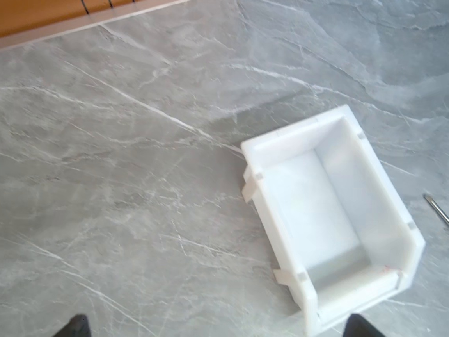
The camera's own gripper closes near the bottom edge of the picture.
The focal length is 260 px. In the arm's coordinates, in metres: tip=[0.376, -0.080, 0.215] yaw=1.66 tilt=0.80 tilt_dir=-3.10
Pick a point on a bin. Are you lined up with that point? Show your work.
Bin: at (291, 140)
Where the gripper would land if it went straight down: (213, 294)
Error right in the image ≈ 0.079 m
Error up in the image ≈ 0.144 m
Image right, in the arm's axes = (cos(yaw), sin(yaw)) = (cos(1.66), sin(1.66)) = (-0.089, 0.996)
Image up, in the arm's axes = (-sin(yaw), cos(yaw)) = (-0.996, -0.089)
Move = error right × image right + error up × image up = 0.079 × (-0.089, 0.996) + 0.144 × (-0.996, -0.089) = (-0.150, 0.066) m
Goal = tip + move = (0.376, -0.080) + (-0.150, 0.066) = (0.226, -0.014) m
Length of the move = √((-0.150)² + 0.066²) = 0.164 m
Lined up (within 0.02 m)? 0.164 ≥ 0.02, so no
